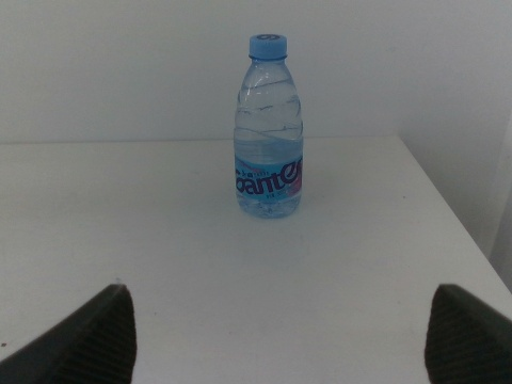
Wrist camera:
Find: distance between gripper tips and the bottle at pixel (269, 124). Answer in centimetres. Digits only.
31.0
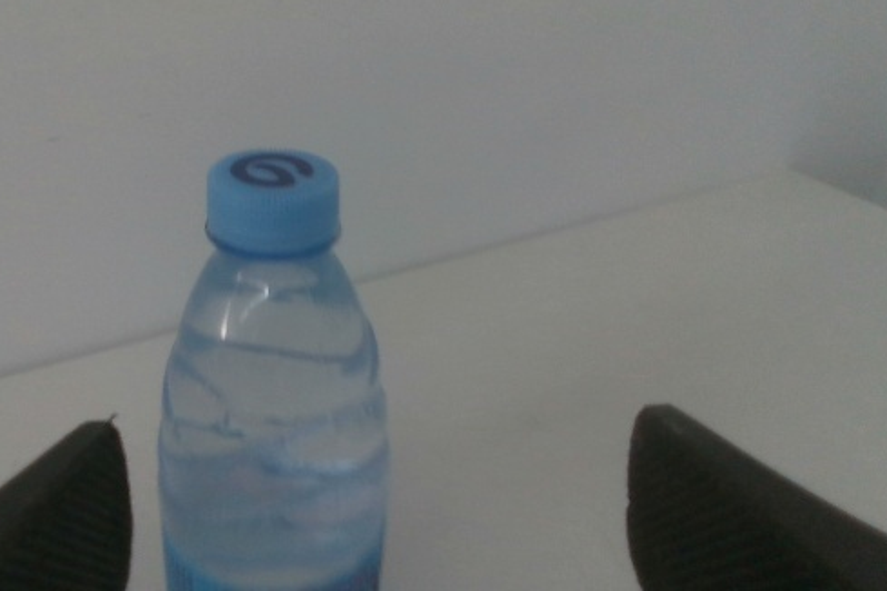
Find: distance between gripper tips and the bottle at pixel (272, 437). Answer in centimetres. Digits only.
10.9
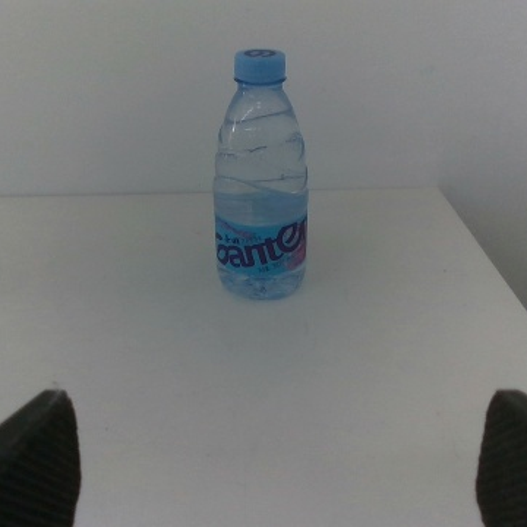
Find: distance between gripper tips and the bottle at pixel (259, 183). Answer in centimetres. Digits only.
31.3
